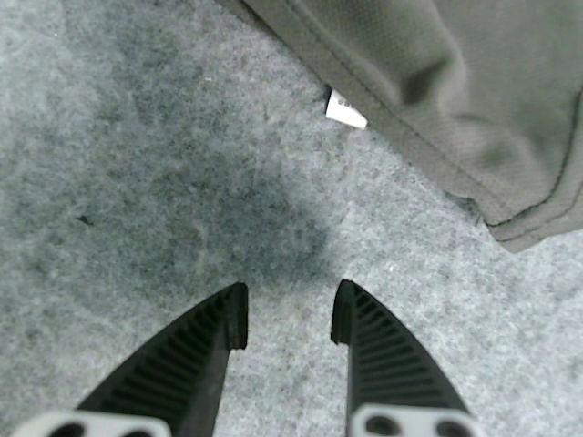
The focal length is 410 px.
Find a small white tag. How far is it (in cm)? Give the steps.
Pixel: (345, 107)
Edge pixels: (327, 103), (362, 114)
Apparent size = sqrt((362 - 327)^2 + (114 - 103)^2) = 37 px
True size: about 1.2 cm
Distance = focal length * true size / apparent size = 410 * 1.2 / 37 = 13.3 cm
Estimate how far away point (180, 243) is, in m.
0.13
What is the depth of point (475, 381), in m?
0.14
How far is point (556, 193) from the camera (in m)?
0.14
